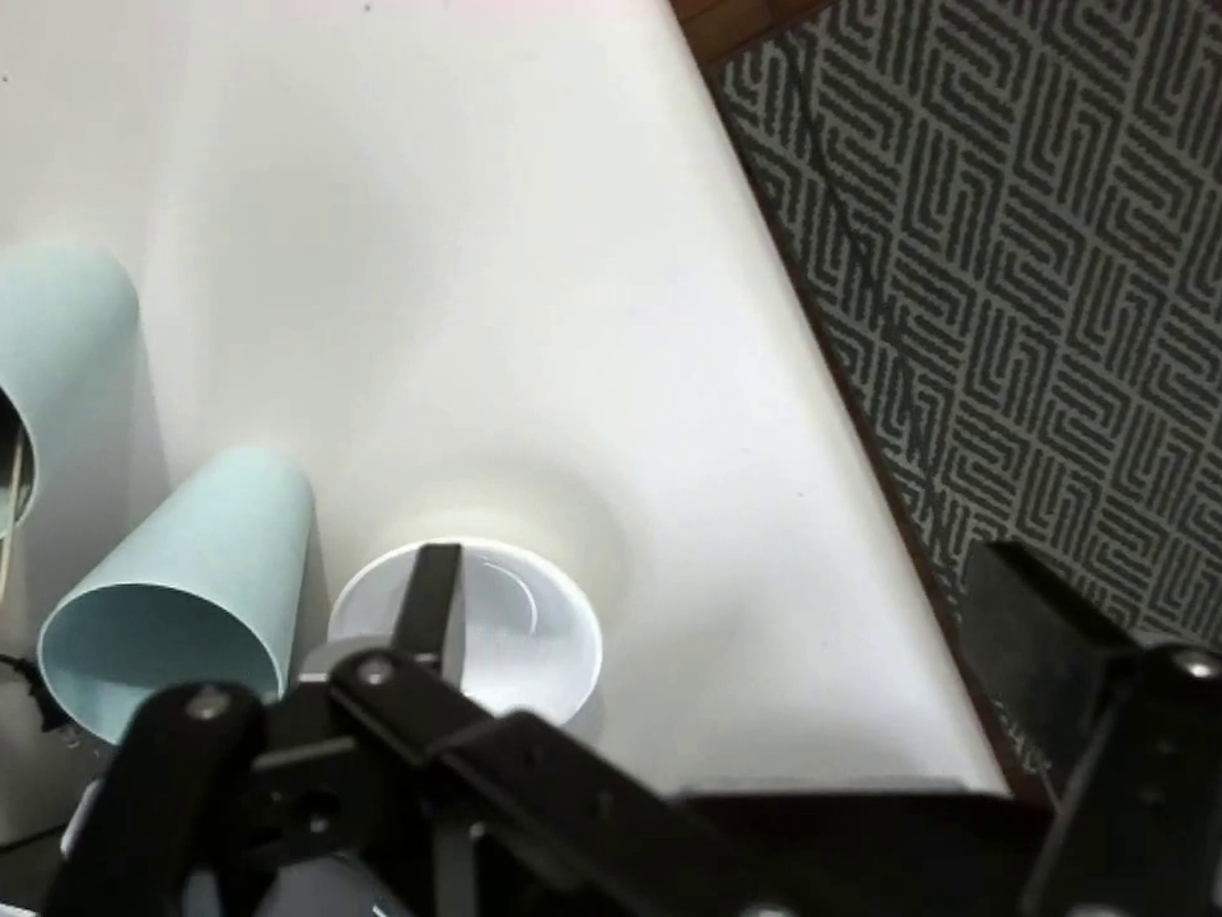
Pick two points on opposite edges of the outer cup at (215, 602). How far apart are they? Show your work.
True size ≈ 12.9 cm
Opposite edges: (86, 728), (312, 509)
Size in pixels = √((312 - 86)² + (728 - 509)²) = 315 px
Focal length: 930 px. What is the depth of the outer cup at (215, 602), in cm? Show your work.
Distance = focal length × true size / size in pixels = 930 × 12.9 / 315 = 38.1 cm
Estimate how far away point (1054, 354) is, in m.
1.396
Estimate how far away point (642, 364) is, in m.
0.419
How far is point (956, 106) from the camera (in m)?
1.233
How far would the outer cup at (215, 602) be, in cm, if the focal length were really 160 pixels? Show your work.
Distance = focal length × true size / size in pixels = 160 × 12.9 / 315 = 6.6 cm
